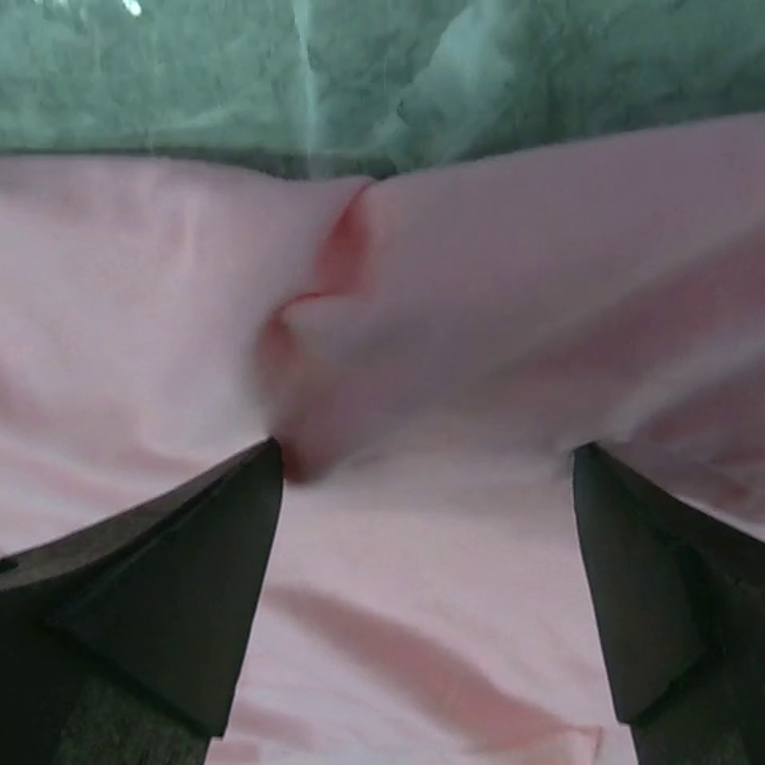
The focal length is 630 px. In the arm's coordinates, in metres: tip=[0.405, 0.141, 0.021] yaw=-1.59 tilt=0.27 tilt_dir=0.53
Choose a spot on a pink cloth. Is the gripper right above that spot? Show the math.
Pink cloth: at (710, 298)
Spot straight below the gripper: (425, 457)
Error right in the picture: about 0.054 m
Error up in the picture: about 0.047 m
Picture right, in the arm's axes = (cos(yaw), sin(yaw)) = (cos(-1.59), sin(-1.59)) = (-0.019, -1.000)
Picture up, in the arm's axes = (-sin(yaw), cos(yaw)) = (1.000, -0.019)
Move = error right * picture right + error up * picture up = 0.054 * (-0.019, -1.000) + 0.047 * (1.000, -0.019) = (0.046, -0.055) m
Goal = tip + move = (0.405, 0.141) + (0.046, -0.055) = (0.451, 0.086) m
Distance to move = sqrt(0.046^2 + (-0.055)^2) = 0.072 m
Lined up (within 0.02 m)? 0.072 >= 0.02, so no
